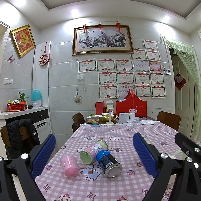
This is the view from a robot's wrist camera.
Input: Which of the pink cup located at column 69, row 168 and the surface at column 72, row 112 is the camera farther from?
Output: the surface at column 72, row 112
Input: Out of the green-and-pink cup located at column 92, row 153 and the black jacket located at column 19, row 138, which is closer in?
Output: the green-and-pink cup
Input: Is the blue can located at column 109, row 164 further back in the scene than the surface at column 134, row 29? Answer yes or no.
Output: no
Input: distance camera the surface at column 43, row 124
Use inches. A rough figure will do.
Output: approximately 54 inches
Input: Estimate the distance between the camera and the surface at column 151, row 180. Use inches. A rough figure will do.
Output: approximately 9 inches
